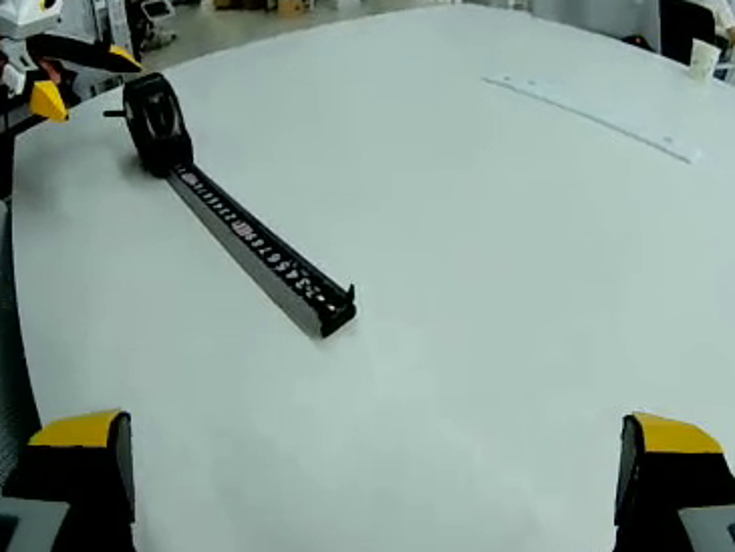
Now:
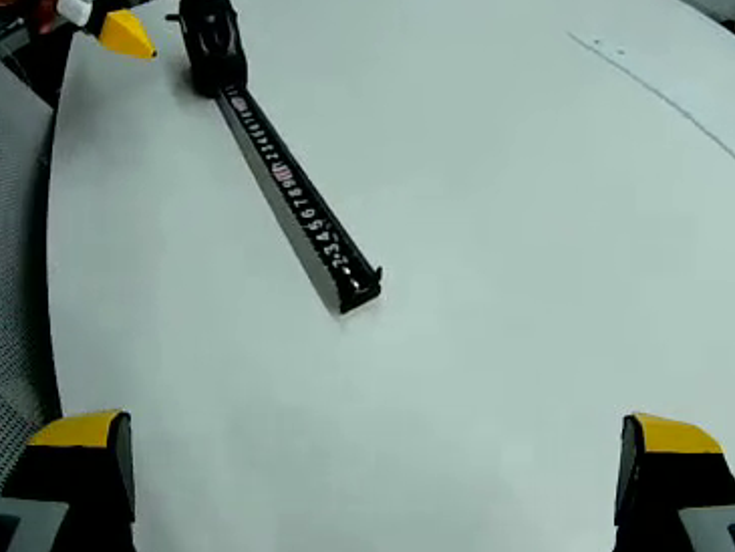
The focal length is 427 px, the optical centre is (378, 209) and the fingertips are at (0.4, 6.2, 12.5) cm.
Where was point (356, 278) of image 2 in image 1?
[332, 302]
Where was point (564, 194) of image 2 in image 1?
[506, 207]
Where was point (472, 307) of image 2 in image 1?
[442, 313]
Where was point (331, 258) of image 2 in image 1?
[304, 291]
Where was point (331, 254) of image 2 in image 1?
[303, 287]
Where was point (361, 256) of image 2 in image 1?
[332, 283]
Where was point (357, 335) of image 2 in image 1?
[338, 355]
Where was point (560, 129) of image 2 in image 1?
[491, 156]
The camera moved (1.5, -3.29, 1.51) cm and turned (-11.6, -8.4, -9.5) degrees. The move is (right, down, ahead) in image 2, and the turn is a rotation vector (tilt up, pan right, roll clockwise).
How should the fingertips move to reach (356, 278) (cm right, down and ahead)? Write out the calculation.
Same point in image 1: (332, 302)
Lens distortion: small
Without the rotation = (332, 302) rotated by (11.6, 8.4, 9.5) degrees = (388, 211)
Shift in y = 211 - 278 = -67 px
Pixels from centre = 211 - 209 = 2 px
Depth = (focal length * move down - pixels from centre * move ahead) / shift = (427 * (-3.29) - 2 * 1.51) / (-67) = (-1404.83 - 3.02) / (-67) = -1407.85 / (-67) = 21.0 cm
Right of the camera = (x - centre x) * depth / focal length = (356 - 378) * 21.0 / 427 = -1.1 cm
Down from the camera = (y - centre y) * depth / focal length = (278 - 209) * 21.0 / 427 = 3.4 cm
Offset = (right, down, depth) - fingertips = (-1.1, 3.4, 21.0) - (0.4, 6.2, 12.5) = (-1.5, -2.8, 8.5) cm
Would closing now pinch that exact spot? no
